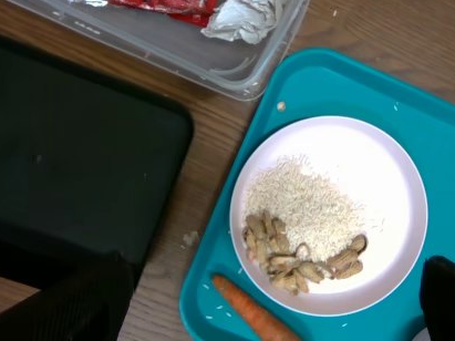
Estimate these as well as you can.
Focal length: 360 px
- distance left right from fingers to the rice bowl @ [388, 197]?
- Right: 10.8 centimetres.
- How far is the rice bowl @ [388, 197] in front of your fingers, counting only the direction they point?
- Approximately 22.3 centimetres.
